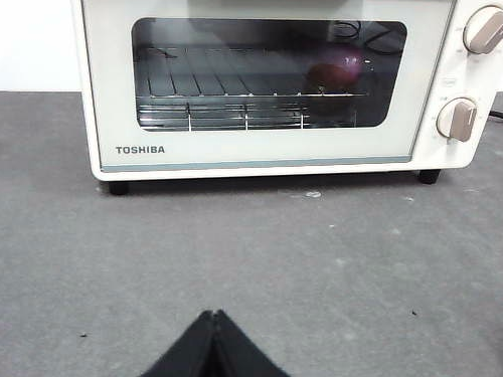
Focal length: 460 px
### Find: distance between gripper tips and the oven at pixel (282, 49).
Around 30.5 cm to the oven.

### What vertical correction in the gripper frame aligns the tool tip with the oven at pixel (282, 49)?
Move 8.1 cm up.

